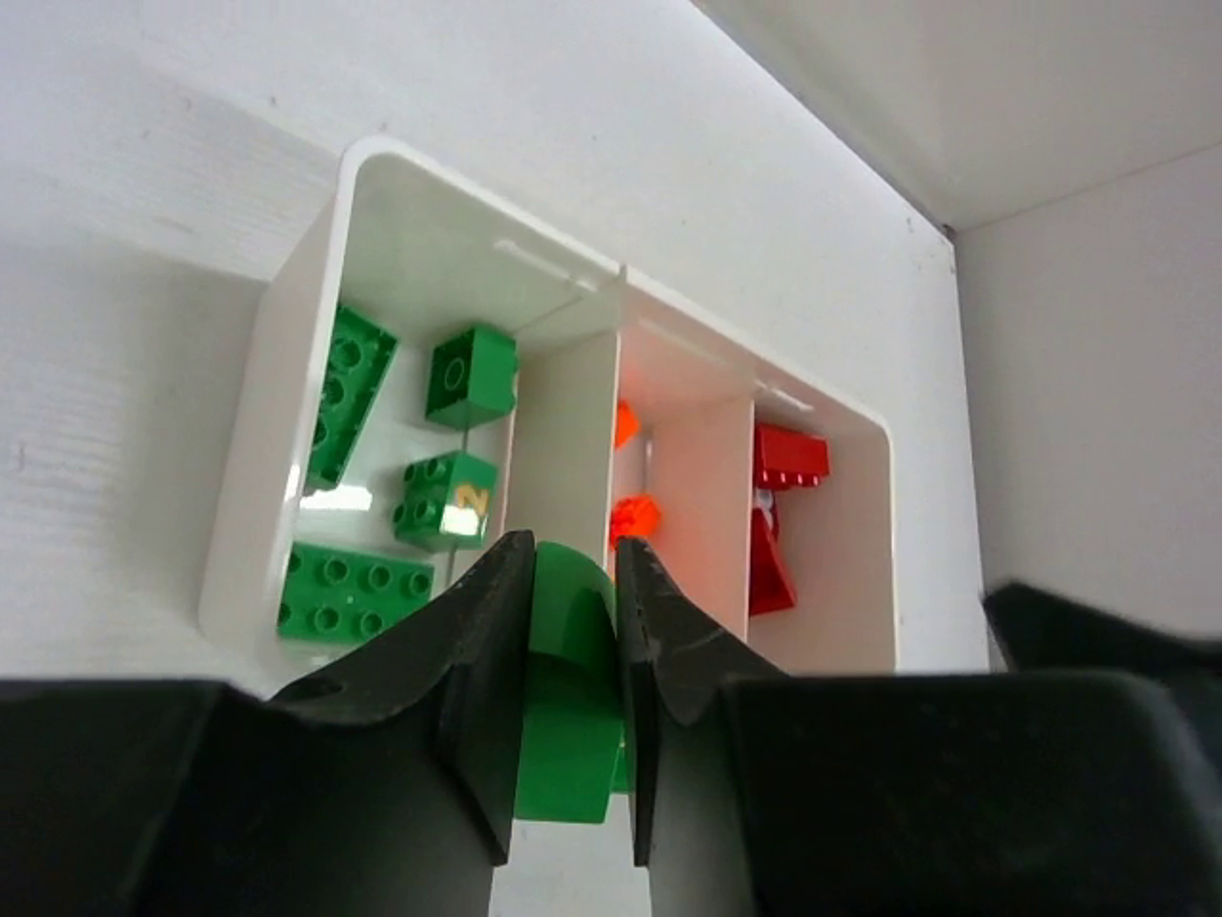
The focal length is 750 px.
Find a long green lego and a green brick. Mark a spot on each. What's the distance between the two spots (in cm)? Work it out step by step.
Long green lego: at (363, 348), depth: about 26.9 cm
Green brick: at (472, 367), depth: about 27.8 cm
Gap across the image: about 3.8 cm
Depth gap = 27.8 - 26.9 = 0.9 cm
Total distance = sqrt(gap across the image^2 + depth gap^2) = sqrt(3.8^2 + 0.9^2) = 3.9 cm
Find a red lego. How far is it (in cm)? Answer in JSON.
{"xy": [791, 459], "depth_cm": 35.9}
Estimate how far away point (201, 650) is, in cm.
23.0
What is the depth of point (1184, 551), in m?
0.627
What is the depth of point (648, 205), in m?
0.418
